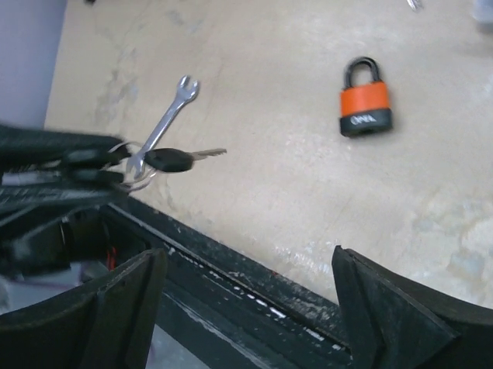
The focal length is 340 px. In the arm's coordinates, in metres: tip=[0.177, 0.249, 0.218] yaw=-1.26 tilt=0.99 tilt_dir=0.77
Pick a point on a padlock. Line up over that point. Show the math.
Padlock: at (365, 119)
Going straight down, the gripper lands at: (372, 224)
Gap right in the image ≈ 0.001 m
Gap up in the image ≈ 0.094 m
Image right, in the arm's axes = (cos(yaw), sin(yaw)) = (cos(-1.26), sin(-1.26)) = (0.306, -0.952)
Image up, in the arm's axes = (-sin(yaw), cos(yaw)) = (0.952, 0.306)
Move = gap right × image right + gap up × image up = 0.001 × (0.306, -0.952) + 0.094 × (0.952, 0.306) = (0.090, 0.028) m
Goal = tip + move = (0.177, 0.249) + (0.090, 0.028) = (0.267, 0.277) m
Length of the move = √(0.090² + 0.028²) = 0.094 m
Lined up to begin with (within 0.02 m)? 0.094 ≥ 0.02, so no
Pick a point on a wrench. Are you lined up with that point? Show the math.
Wrench: at (186, 93)
Going straight down, the gripper lands at: (372, 224)
Gap right in the image ≈ -0.231 m
Gap up in the image ≈ 0.163 m
Image right, in the arm's axes = (cos(yaw), sin(yaw)) = (cos(-1.26), sin(-1.26)) = (0.306, -0.952)
Image up, in the arm's axes = (-sin(yaw), cos(yaw)) = (0.952, 0.306)
Move = gap right × image right + gap up × image up = -0.231 × (0.306, -0.952) + 0.163 × (0.952, 0.306) = (0.084, 0.270) m
Goal = tip + move = (0.177, 0.249) + (0.084, 0.270) = (0.261, 0.519) m
Length of the move = √(0.084² + 0.270²) = 0.283 m
Lined up (within 0.02 m)? 0.283 ≥ 0.02, so no
